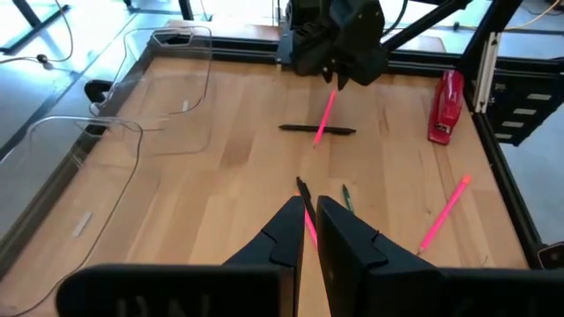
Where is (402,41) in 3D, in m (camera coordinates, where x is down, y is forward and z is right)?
(-0.250, 0.591, 0.245)

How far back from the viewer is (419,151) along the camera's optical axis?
1.691 ft

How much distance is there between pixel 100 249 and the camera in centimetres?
40.7

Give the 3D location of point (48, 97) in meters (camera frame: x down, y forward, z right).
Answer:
(-0.440, 1.930, -1.618)

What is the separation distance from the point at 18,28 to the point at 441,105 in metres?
3.397

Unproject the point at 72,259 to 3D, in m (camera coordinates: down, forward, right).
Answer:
(0.138, 0.398, -0.299)

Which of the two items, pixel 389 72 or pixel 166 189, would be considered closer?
pixel 166 189

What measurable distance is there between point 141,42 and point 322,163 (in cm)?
53.3

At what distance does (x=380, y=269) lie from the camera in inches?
2.21

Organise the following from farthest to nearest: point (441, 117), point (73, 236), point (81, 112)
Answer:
point (81, 112) → point (441, 117) → point (73, 236)

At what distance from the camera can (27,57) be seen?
7.251 ft

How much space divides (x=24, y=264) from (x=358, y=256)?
51.7 centimetres

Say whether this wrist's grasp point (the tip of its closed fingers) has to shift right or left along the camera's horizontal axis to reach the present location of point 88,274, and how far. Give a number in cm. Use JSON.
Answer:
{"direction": "left", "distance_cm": 3.5}

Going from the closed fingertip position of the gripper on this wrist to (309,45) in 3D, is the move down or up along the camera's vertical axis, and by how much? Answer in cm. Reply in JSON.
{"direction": "up", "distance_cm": 21.1}

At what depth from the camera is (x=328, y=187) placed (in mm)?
471

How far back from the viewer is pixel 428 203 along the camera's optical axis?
1.481 ft

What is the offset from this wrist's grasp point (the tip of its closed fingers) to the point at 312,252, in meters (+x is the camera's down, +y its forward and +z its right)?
(0.110, 0.296, 0.029)

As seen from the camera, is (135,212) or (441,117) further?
(441,117)

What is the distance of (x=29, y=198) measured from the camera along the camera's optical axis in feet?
1.437

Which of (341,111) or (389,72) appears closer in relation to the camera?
(341,111)

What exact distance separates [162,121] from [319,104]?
31.6cm

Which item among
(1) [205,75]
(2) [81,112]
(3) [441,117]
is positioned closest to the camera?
(3) [441,117]

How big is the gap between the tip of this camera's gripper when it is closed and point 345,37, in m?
0.341

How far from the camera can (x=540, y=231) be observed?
45.5 cm

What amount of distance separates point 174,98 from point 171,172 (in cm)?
19.4

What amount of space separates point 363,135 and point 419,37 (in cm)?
36.7

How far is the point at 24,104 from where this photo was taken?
1.884 meters
